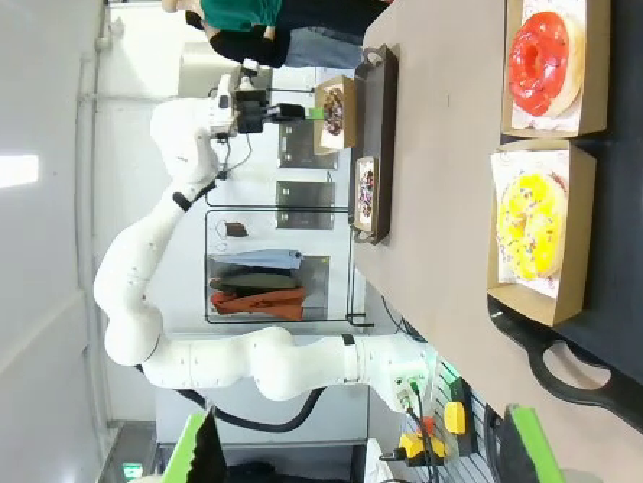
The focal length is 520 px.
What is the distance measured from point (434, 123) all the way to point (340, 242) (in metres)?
3.809

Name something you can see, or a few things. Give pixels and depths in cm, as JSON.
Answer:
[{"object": "yellow-glazed donut", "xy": [525, 227], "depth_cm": 42.5}, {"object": "glossy red donut", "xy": [544, 58], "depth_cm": 38.1}]

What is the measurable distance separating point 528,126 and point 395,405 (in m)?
0.865

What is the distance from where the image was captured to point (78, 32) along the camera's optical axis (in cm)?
349.0

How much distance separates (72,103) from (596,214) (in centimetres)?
396.7

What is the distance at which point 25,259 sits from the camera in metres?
2.880

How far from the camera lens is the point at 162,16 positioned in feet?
13.371

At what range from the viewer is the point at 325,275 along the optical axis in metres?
4.572

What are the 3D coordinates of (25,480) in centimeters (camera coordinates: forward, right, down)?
(257.2, -180.8, 139.9)

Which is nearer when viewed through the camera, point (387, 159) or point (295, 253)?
point (387, 159)

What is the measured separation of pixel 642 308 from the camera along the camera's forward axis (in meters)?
0.315

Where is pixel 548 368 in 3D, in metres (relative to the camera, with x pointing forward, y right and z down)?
(0.417, 0.197, 0.109)

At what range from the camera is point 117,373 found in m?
4.372

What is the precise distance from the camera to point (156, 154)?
13.810 feet

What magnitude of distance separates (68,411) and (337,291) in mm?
2474

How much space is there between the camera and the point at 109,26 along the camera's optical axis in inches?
156.22

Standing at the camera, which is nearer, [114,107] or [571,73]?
[571,73]

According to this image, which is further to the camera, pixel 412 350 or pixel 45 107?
pixel 45 107
